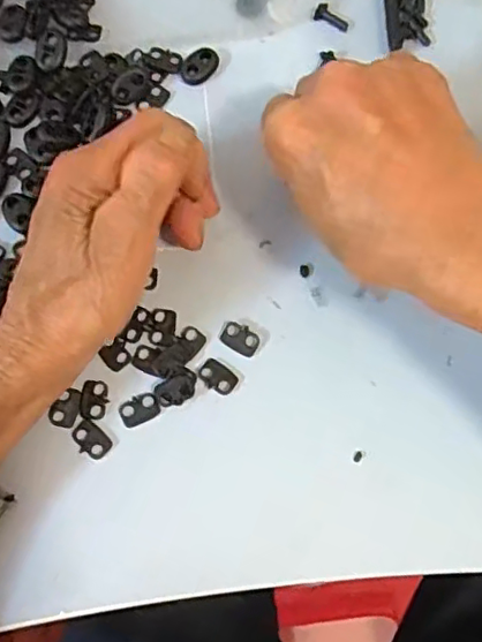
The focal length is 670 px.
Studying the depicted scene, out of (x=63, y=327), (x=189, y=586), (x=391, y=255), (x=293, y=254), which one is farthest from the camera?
(x=293, y=254)

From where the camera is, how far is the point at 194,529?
0.304 meters

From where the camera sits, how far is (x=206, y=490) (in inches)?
12.12

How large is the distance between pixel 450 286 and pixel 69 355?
0.484 ft

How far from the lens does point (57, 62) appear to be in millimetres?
346

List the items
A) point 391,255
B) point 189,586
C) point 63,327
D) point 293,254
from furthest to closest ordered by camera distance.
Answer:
point 293,254 > point 189,586 > point 63,327 > point 391,255

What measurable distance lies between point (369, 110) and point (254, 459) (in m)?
0.161

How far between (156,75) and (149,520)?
0.227 meters

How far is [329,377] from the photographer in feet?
1.038

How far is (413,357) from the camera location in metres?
0.316

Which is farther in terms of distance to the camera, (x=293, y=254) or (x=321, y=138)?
(x=293, y=254)

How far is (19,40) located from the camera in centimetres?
34.7

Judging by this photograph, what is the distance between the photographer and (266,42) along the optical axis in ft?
1.174

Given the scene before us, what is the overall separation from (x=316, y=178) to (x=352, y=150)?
0.054 feet

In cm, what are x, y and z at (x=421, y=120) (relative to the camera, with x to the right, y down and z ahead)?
(6.6, -7.3, 24.7)

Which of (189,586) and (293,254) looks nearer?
(189,586)

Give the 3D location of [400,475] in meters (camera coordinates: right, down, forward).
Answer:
(0.074, 0.071, 0.306)

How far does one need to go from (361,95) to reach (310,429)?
0.488ft

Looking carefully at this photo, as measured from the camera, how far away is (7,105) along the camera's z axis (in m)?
0.347

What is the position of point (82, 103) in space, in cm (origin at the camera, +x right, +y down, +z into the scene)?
(-8.1, -11.1, 34.3)

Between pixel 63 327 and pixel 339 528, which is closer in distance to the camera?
pixel 63 327

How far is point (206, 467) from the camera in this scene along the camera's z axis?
1.016ft

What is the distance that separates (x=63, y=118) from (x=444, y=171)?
0.201 m
